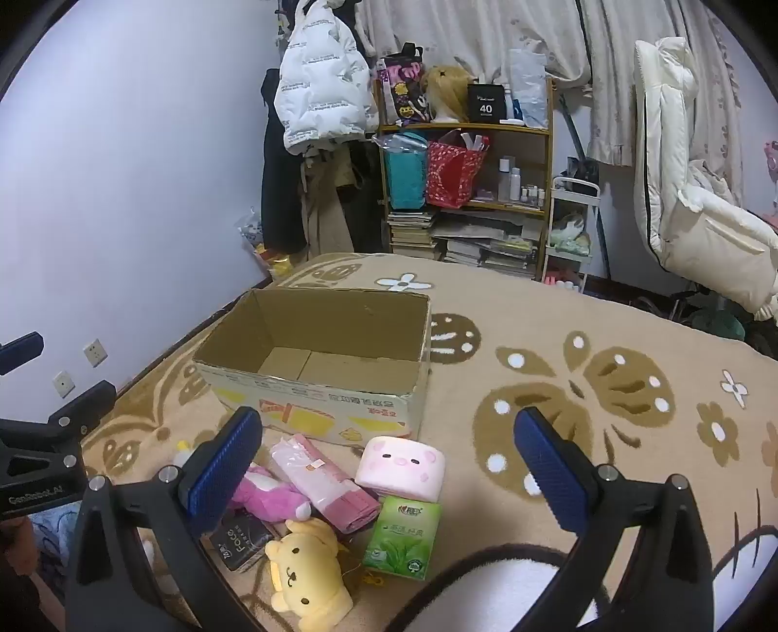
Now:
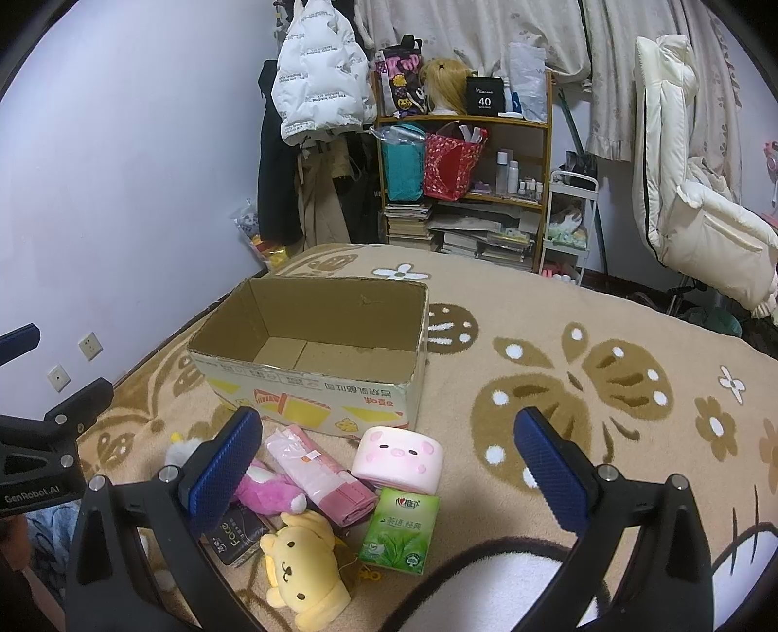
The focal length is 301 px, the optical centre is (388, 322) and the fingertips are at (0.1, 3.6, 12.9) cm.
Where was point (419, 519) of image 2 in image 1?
[421, 526]
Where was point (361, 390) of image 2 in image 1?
[364, 401]
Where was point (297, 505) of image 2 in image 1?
[302, 513]
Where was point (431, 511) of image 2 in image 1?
[433, 518]
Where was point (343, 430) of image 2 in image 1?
[347, 439]
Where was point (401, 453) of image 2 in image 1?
[404, 462]
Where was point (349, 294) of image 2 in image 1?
[353, 305]
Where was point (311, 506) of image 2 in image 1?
[315, 514]
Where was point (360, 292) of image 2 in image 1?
[363, 303]
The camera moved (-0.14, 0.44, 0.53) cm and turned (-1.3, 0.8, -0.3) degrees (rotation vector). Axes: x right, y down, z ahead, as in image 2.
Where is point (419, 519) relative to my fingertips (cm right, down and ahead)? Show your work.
Match in image 1: (421, 526)
Lens distortion: too large to triangulate
Depth ≈ 21.0 cm
Right of the camera ≈ 2.6 cm
Down from the camera ≈ 16.5 cm
From the fingertips = (right, down, depth) − fingertips = (2.6, 16.5, 21.0) − (0.1, 3.6, 12.9) = (2.5, 12.9, 8.1) cm
Is that point where the fingertips would close? no
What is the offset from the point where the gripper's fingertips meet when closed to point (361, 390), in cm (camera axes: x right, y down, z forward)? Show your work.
Match in image 1: (364, 401)
Lens distortion: small
Corrected for the turn = (364, 401) rotated by (1.3, -0.8, 0.3) degrees = (360, 394)
Parallax in y = 394 − 390 = 4 px, too small to triangulate
Depth ≈ 24.1 cm
Right of the camera ≈ -2.2 cm
Down from the camera ≈ 5.6 cm
From the fingertips = (right, down, depth) − fingertips = (-2.2, 5.6, 24.1) − (0.1, 3.6, 12.9) = (-2.3, 2.0, 11.2) cm
Is that point where the fingertips would close? no
